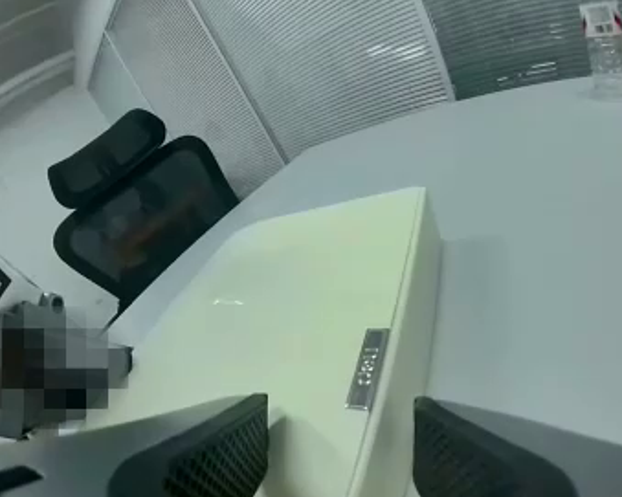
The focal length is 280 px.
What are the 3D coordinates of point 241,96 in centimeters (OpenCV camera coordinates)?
(-42.6, -90.9, 156.3)

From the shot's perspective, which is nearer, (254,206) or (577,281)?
(577,281)

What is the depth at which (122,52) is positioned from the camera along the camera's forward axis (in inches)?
72.81

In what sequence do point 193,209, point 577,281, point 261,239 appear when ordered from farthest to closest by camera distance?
1. point 193,209
2. point 261,239
3. point 577,281

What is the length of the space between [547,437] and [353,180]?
0.47m

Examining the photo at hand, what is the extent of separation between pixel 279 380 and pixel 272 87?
5.315 feet

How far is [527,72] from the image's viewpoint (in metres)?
0.76

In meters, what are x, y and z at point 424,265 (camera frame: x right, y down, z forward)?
(0.074, 0.010, 0.172)

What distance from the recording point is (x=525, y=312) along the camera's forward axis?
141 mm

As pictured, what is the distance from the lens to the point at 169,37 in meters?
1.53

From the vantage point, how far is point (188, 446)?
52 millimetres

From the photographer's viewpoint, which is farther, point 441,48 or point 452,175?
point 441,48

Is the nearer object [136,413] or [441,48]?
[136,413]

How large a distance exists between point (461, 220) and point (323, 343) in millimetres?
201

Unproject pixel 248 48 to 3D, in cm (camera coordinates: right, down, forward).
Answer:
(-35.1, -107.3, 133.4)

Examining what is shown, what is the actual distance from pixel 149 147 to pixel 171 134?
1776 millimetres

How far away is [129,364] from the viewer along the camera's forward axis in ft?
0.63

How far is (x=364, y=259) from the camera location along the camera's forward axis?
146mm

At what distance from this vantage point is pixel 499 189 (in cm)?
25.2

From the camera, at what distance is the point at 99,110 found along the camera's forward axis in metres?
2.63

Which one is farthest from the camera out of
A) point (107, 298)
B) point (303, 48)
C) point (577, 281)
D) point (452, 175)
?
point (107, 298)

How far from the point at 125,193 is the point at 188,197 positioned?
17.0 centimetres
